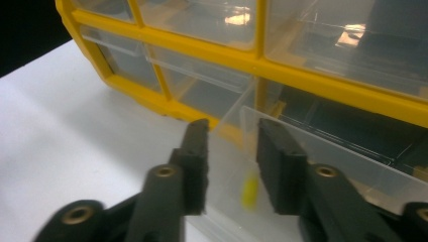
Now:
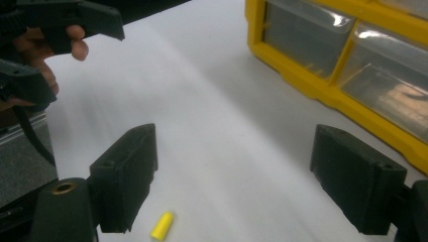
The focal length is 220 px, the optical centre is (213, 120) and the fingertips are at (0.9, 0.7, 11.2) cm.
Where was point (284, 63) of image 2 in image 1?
[132, 89]
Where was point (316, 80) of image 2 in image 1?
[158, 98]
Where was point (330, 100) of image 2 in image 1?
[171, 113]
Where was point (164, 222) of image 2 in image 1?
out of view
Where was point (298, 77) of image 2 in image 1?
[144, 99]
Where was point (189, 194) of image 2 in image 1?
out of view
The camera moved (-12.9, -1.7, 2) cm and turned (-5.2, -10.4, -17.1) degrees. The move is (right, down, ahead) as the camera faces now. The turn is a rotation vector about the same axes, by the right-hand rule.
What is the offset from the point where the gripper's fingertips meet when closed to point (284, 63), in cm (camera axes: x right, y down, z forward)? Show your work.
Same point in image 1: (132, 89)
Lens distortion: small
Without the rotation = (132, 89) rotated by (5.2, 10.4, 17.1) degrees = (188, 54)
Shift in x = 188 - 284 = -96 px
Pixels from centre = 188 - 213 = -25 px
Depth = (focal length * move right - pixels from centre * move ahead) / shift = (220 * (-12.9) - (-25) * 2) / (-96) = (-2838 - (-50)) / (-96) = -2788 / (-96) = 29.0 cm
Right of the camera: about 9.4 cm
Down from the camera: about -7.7 cm
Offset = (right, down, depth) - fingertips = (9.4, -7.7, 29.0) - (0.9, 0.7, 11.2) = (8.5, -8.4, 17.8) cm
Is that point where the fingertips would close? no
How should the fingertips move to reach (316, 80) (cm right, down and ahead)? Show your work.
Same point in image 1: (158, 98)
Lens distortion: small
Without the rotation = (158, 98) rotated by (5.2, 10.4, 17.1) degrees = (210, 69)
Shift in x = 210 - 316 = -106 px
Pixels from centre = 210 - 213 = -3 px
Depth = (focal length * move right - pixels from centre * move ahead) / shift = (220 * (-12.9) - (-3) * 2) / (-106) = (-2838 - (-6)) / (-106) = -2832 / (-106) = 26.7 cm
Right of the camera = (x - centre x) * depth / focal length = (316 - 213) * 26.7 / 220 = 12.5 cm
Down from the camera = (y - centre y) * depth / focal length = (80 - 120) * 26.7 / 220 = -4.9 cm
Offset = (right, down, depth) - fingertips = (12.5, -4.9, 26.7) - (0.9, 0.7, 11.2) = (11.6, -5.6, 15.5) cm
Is that point where the fingertips would close? no
